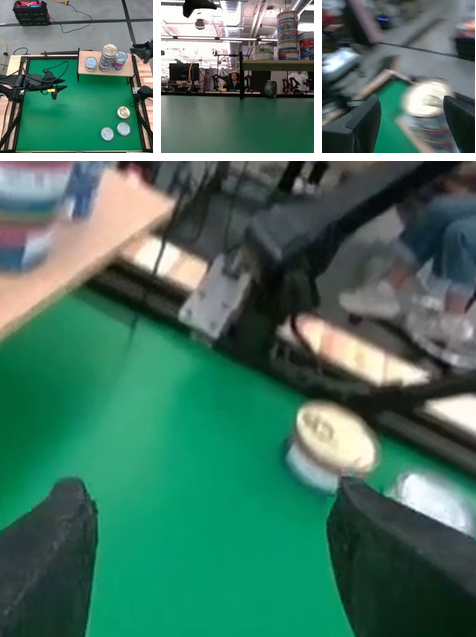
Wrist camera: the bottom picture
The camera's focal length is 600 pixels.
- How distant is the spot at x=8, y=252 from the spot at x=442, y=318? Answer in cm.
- 270.0 cm.
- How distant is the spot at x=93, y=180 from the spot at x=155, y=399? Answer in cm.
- 21.4 cm.
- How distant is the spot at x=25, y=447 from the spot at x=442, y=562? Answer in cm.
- 43.6 cm.
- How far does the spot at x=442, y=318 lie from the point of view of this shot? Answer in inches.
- 111.5 in.
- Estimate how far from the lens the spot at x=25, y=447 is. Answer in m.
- 0.464 m.
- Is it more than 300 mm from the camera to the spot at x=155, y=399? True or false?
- True.
